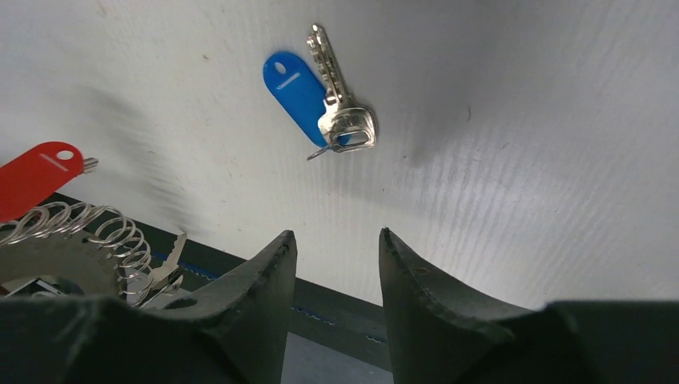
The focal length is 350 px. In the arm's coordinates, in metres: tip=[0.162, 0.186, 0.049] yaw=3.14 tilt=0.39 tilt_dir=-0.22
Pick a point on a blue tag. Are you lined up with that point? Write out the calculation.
Blue tag: at (295, 87)
Going straight down, the gripper lands at: (364, 182)
Error right in the image ≈ -0.031 m
Error up in the image ≈ 0.048 m
Image right, in the arm's axes = (cos(yaw), sin(yaw)) = (cos(3.14), sin(3.14)) = (-1.000, 0.002)
Image up, in the arm's axes = (-sin(yaw), cos(yaw)) = (-0.002, -1.000)
Move = error right × image right + error up × image up = -0.031 × (-1.000, 0.002) + 0.048 × (-0.002, -1.000) = (0.031, -0.048) m
New position = tip + move = (0.162, 0.186) + (0.031, -0.048) = (0.193, 0.138) m
Length of the move = √(0.031² + (-0.048)²) = 0.057 m
Lined up (within 0.02 m)? 0.057 ≥ 0.02, so no
